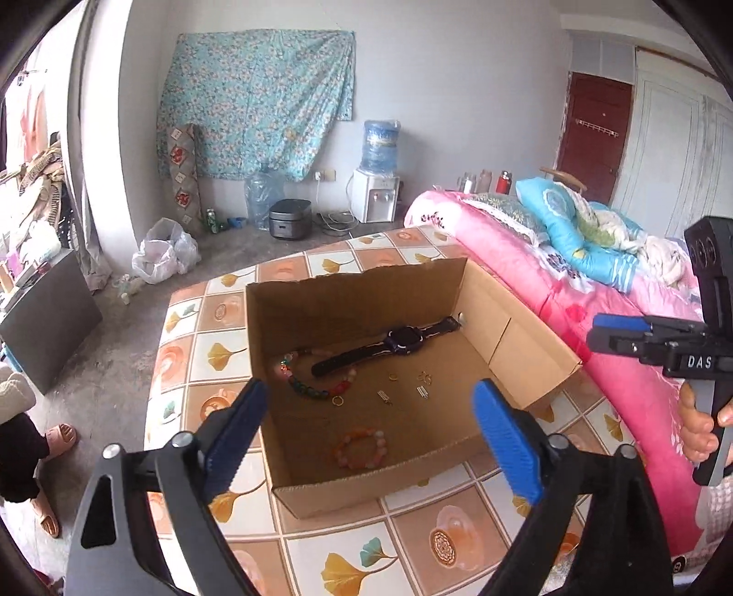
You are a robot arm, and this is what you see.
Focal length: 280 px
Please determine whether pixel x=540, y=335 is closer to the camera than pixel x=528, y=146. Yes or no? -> yes
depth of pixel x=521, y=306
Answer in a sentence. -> It's roughly 29 cm from the lens.
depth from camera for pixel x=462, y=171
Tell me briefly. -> 204 cm from the camera.
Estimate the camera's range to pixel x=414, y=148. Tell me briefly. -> 183 cm, roughly.
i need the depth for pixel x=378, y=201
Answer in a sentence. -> That's 183 cm.
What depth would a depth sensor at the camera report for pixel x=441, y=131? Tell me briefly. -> Depth: 179 cm.
